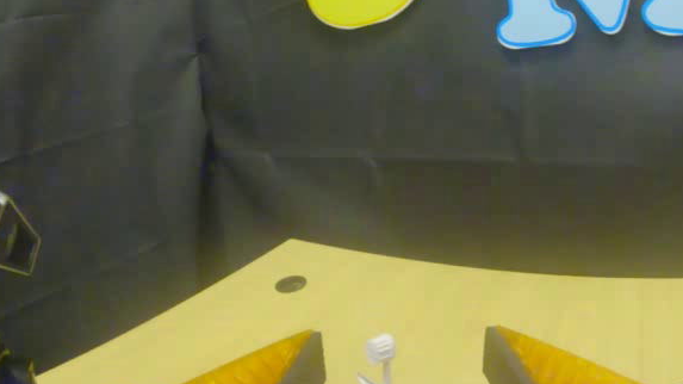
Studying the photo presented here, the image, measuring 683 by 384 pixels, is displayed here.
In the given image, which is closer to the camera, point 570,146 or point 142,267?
point 570,146

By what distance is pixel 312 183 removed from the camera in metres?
0.833

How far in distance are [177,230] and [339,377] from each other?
2.319 feet

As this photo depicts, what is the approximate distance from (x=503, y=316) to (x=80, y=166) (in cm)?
100.3

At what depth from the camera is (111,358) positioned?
46.8cm

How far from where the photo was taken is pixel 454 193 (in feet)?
2.031

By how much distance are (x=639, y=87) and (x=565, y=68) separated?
0.346 feet

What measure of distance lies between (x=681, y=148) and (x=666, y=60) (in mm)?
126

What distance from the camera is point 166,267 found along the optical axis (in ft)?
3.069

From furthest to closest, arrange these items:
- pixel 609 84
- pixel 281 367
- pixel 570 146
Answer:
pixel 570 146 → pixel 609 84 → pixel 281 367

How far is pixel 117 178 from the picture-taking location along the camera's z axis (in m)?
0.877

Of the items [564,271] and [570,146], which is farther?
[564,271]

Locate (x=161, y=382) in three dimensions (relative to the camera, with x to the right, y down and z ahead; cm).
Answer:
(-25.1, 28.5, 41.2)

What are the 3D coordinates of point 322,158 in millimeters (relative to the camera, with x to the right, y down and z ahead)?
(-41, -79, 797)

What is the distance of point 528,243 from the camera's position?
0.542 m

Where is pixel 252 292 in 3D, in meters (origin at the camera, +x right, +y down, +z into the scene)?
(-0.157, 0.194, 0.626)

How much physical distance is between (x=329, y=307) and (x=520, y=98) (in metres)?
0.439

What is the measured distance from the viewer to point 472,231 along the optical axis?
61.7cm

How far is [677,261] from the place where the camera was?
36.3 centimetres

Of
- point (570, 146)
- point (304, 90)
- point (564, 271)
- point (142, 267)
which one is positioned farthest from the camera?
point (142, 267)

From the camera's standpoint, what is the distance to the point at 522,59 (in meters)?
0.456

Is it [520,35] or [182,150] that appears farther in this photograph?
[182,150]

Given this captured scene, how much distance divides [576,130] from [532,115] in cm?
6.9
